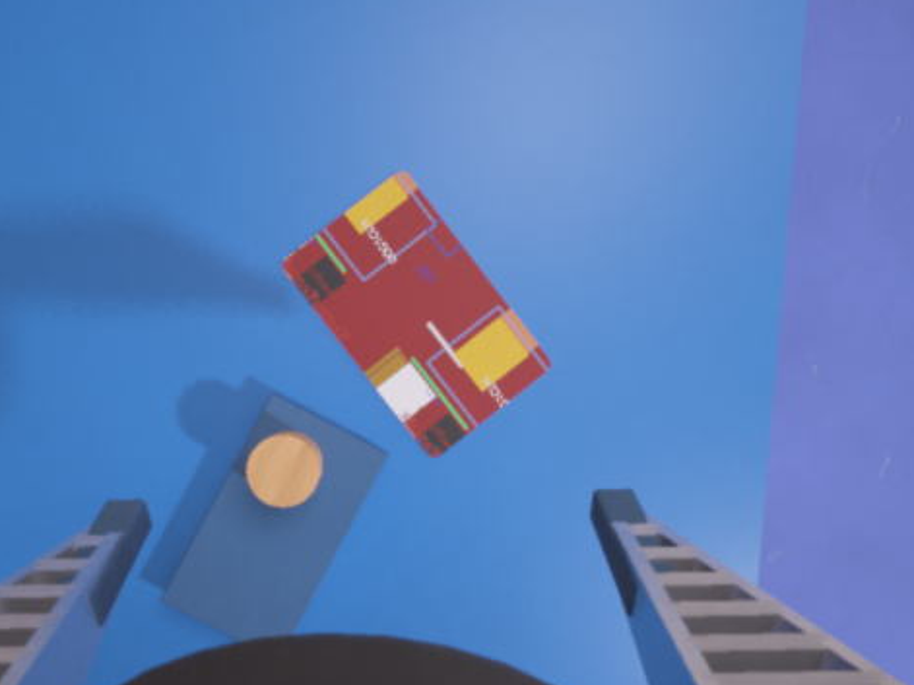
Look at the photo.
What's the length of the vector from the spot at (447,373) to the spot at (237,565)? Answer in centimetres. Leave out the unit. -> 9.5
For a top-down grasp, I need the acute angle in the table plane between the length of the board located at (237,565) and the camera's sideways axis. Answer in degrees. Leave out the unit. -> 62
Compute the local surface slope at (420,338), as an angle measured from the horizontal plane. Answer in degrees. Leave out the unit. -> 0
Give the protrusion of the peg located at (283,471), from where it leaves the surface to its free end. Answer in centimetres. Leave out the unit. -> 1.7
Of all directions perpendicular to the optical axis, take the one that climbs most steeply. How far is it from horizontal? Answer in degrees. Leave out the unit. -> 9
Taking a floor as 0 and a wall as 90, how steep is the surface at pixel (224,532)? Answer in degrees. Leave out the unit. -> 0
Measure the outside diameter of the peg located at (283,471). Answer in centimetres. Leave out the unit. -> 2.2
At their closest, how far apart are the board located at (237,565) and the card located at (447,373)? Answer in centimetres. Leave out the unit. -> 1.0
